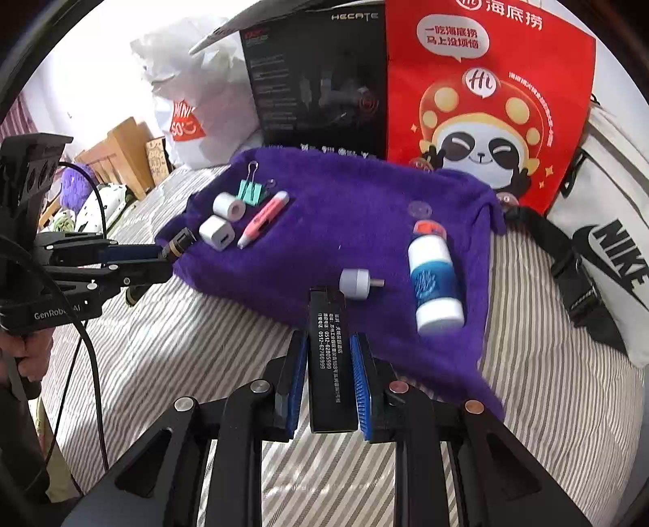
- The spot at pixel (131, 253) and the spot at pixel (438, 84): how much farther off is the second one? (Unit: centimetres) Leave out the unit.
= 3
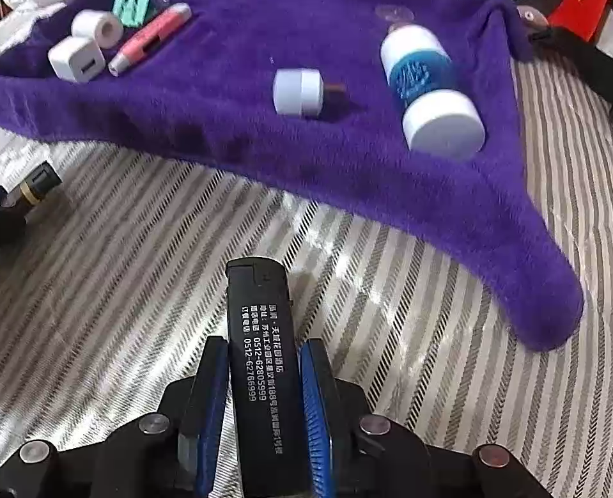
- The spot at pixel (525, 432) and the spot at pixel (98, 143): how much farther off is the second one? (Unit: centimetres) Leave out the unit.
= 7
